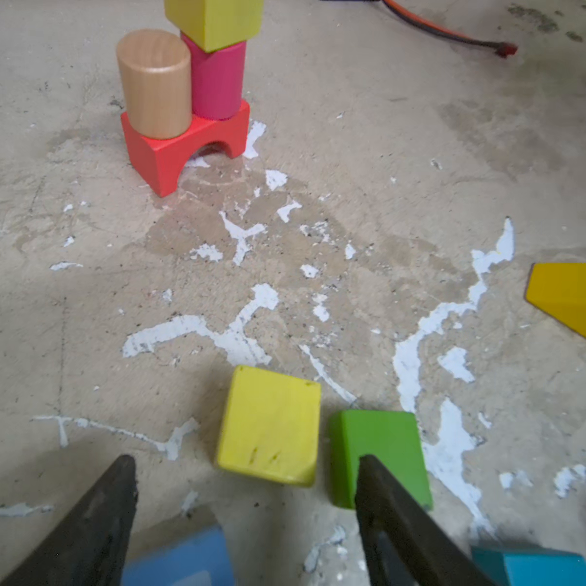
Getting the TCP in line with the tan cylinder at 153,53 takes 36mm to the left and 107mm up.
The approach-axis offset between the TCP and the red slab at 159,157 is 103mm.
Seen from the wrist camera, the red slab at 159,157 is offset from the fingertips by 39mm to the left.
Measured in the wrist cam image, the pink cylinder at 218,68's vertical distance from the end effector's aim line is 104mm up.
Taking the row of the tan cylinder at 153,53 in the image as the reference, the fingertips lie below it.
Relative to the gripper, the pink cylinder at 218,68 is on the left.
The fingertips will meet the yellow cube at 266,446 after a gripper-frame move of 7mm to the right, 4mm up and 7mm forward.
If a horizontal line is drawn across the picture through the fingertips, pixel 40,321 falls above it.
